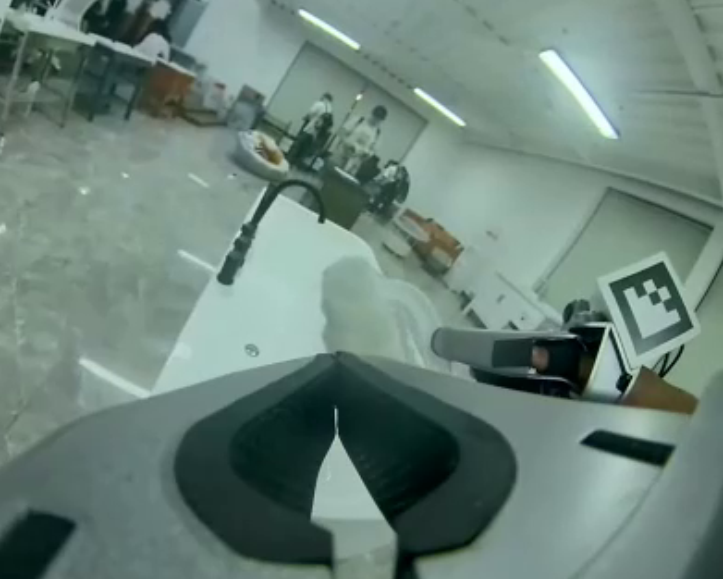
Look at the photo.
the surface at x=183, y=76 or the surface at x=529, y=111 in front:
The surface at x=183, y=76.
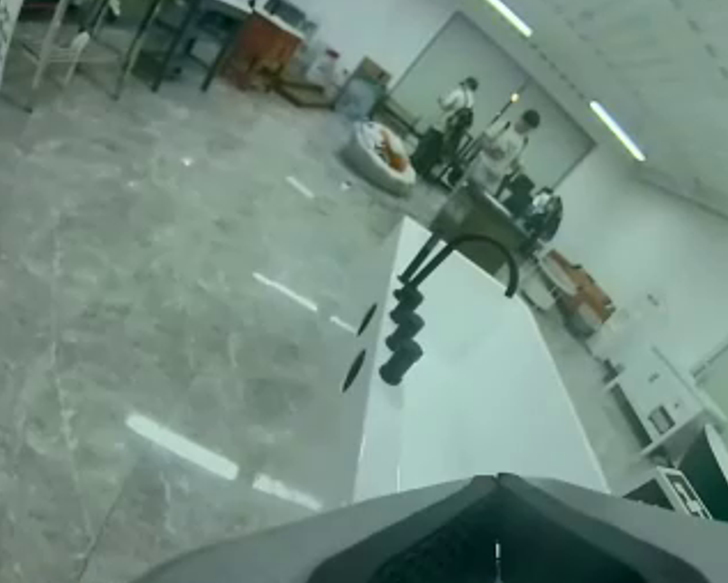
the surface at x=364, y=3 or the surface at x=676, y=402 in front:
The surface at x=676, y=402.
